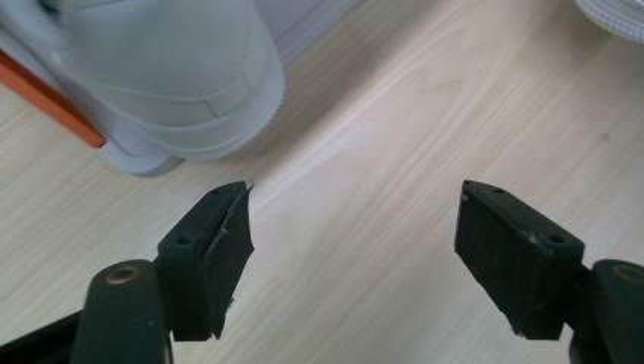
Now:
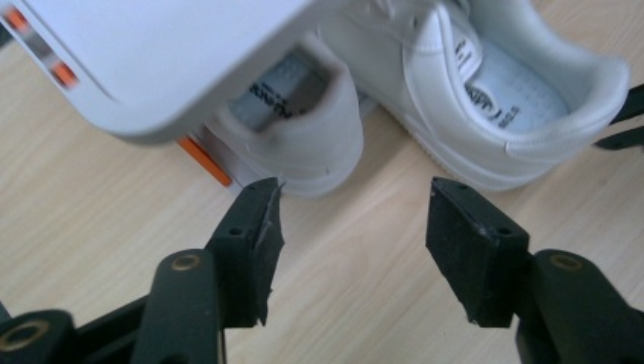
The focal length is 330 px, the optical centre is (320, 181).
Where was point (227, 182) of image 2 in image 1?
[98, 143]
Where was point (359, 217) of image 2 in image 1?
[285, 188]
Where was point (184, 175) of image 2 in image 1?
[44, 135]
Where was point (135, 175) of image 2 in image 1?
out of view
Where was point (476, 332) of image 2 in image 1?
[441, 339]
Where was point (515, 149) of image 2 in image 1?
moved
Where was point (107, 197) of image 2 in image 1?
out of view
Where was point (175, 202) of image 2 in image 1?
[29, 172]
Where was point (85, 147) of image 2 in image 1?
out of view
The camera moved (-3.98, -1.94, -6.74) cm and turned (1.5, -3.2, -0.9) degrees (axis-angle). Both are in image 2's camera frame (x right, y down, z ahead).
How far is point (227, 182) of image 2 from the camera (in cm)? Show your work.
Match in image 1: (98, 143)
Lens distortion: small
With the camera's turn undone = (98, 143) rotated by (-1.5, 3.2, 0.9) degrees = (125, 150)
Parallax in x = 125 − 227 = -102 px
Pixels from centre = 125 − 320 = -195 px
Depth = (focal length × move right − pixels from centre × move ahead) ÷ parallax = (330 × (-3.98) − (-195) × (-6.74)) ÷ (-102) = (-1313.4 − 1314.3) ÷ (-102) = -2627.7 ÷ (-102) = 25.8 cm
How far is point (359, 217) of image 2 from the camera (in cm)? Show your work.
Match in image 1: (285, 188)
Lens distortion: small
With the camera's turn undone = (285, 188) rotated by (-1.5, 3.2, 0.9) degrees = (303, 196)
Parallax in x = 303 − 359 = -56 px
Pixels from centre = 303 − 320 = -17 px
Depth = (focal length × move right − pixels from centre × move ahead) ÷ parallax = (330 × (-3.98) − (-17) × (-6.74)) ÷ (-56) = (-1313.4 − 114.58) ÷ (-56) = -1427.98 ÷ (-56) = 25.5 cm
